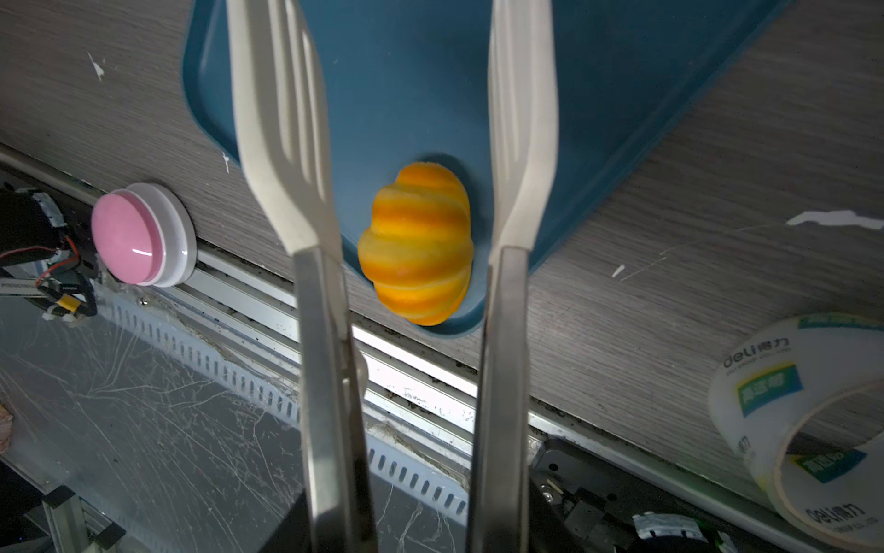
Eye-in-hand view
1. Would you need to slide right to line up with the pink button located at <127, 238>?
Nope.
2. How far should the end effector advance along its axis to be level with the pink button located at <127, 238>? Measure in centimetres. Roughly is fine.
Approx. 18 centimetres.
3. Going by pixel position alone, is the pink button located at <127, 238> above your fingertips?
Yep.
